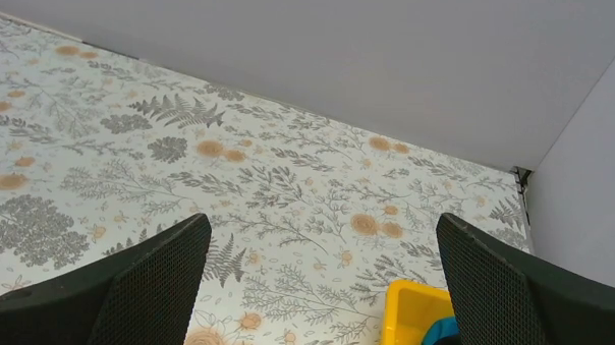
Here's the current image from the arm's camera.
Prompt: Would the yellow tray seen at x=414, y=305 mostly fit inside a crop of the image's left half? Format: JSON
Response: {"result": "no"}

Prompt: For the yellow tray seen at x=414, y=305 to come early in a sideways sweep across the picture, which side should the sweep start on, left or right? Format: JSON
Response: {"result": "right"}

